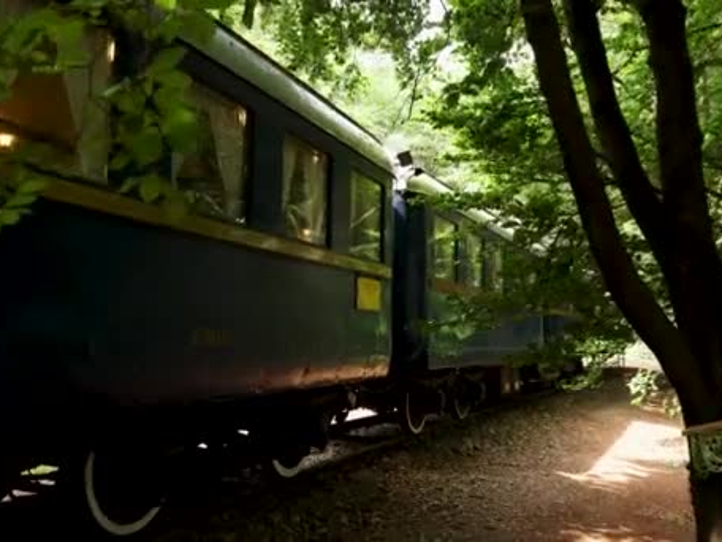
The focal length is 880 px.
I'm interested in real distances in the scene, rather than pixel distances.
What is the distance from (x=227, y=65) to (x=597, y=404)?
38.2 feet

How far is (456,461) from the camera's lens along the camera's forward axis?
8617mm

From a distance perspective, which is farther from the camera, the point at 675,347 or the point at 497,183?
the point at 497,183

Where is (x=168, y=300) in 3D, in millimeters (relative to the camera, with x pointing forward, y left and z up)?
(4711, 1020, -155)

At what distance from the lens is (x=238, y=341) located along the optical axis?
545 cm

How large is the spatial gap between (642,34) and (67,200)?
12.2 feet

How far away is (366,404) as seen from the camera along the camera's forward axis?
9.87 meters

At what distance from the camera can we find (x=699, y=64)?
190 inches

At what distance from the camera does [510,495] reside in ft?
22.5

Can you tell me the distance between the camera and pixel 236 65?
17.7 ft

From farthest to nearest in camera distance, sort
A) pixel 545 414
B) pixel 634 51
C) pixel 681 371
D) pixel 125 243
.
pixel 545 414, pixel 634 51, pixel 125 243, pixel 681 371

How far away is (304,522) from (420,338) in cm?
414

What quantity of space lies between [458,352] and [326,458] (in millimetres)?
2493

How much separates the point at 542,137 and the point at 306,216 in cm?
185

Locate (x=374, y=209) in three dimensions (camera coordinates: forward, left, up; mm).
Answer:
(8273, -127, 572)

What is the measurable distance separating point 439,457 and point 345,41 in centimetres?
461

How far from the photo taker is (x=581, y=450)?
9.63 m

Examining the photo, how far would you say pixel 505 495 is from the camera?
688cm

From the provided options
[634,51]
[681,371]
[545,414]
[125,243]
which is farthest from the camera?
[545,414]

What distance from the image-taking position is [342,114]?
24.6 ft

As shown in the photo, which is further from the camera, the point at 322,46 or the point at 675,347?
the point at 322,46

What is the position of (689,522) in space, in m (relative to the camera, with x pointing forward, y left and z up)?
(6.18, -2.33, -1.78)

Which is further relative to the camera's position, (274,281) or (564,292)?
(274,281)
